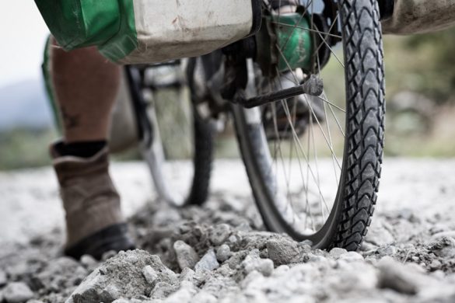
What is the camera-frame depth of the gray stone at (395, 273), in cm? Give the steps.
Edge pixels: (378, 284), (418, 284)
Physical size across the view ≈ 4.1 cm
Size in pixels = 418 − 378 = 40 px
Focal length ≈ 1170 px
Depth = focal length × physical size / size in pixels = 1170 × 4.1 / 40 = 119.9 cm
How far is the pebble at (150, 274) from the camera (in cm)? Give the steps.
Edge pixels: (146, 265), (154, 283)
Physical size across the view ≈ 2.6 cm
Size in pixels = √((154 − 146)² + (283 − 265)²) = 20 px
Depth = focal length × physical size / size in pixels = 1170 × 2.6 / 20 = 152.1 cm
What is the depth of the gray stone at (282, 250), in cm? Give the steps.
Edge pixels: (267, 251), (299, 251)
Physical size across the view ≈ 4.1 cm
Size in pixels = 299 − 267 = 32 px
Depth = focal length × physical size / size in pixels = 1170 × 4.1 / 32 = 149.9 cm
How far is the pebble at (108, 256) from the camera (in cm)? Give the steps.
Edge pixels: (100, 259), (116, 251)
Physical size across the view ≈ 2.7 cm
Size in pixels = √((116 − 100)² + (259 − 251)²) = 18 px
Depth = focal length × physical size / size in pixels = 1170 × 2.7 / 18 = 175.5 cm
